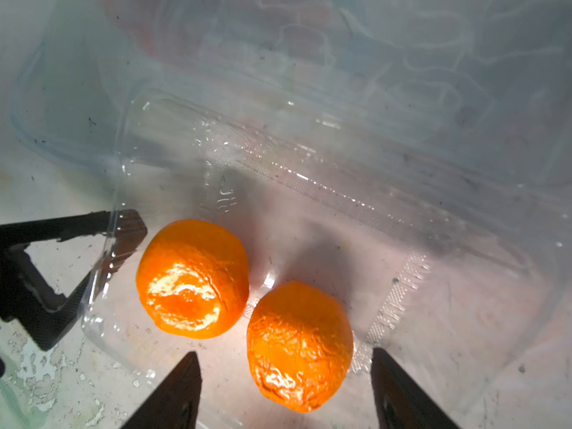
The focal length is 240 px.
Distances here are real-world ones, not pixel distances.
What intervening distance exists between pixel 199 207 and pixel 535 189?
0.18 metres

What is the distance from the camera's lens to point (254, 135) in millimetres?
149

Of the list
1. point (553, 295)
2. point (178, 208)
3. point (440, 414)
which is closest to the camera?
point (440, 414)

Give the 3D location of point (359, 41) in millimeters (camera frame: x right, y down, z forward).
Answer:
(38, -84, 129)

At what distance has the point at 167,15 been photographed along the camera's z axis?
6.03 inches

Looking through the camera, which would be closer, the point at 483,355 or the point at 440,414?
the point at 440,414

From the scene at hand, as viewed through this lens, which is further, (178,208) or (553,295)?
(178,208)

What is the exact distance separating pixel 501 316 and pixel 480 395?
1.75 inches

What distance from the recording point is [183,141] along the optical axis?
0.527 ft

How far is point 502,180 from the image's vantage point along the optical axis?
0.12m

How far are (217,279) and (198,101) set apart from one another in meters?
0.11

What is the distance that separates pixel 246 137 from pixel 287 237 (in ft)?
0.21

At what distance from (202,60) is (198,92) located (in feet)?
0.06

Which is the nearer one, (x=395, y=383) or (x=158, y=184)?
(x=395, y=383)

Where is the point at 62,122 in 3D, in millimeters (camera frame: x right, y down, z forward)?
(-173, -66, 184)

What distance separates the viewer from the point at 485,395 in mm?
134

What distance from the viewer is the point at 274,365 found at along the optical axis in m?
0.11

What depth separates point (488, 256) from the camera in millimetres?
126

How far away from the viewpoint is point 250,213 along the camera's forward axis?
0.15 meters

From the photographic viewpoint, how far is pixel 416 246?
0.438ft

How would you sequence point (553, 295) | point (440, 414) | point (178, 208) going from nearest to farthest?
point (440, 414) → point (553, 295) → point (178, 208)

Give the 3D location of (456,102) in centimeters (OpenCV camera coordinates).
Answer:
(8.3, -5.1, 12.2)

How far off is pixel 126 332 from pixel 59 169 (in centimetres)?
13.5
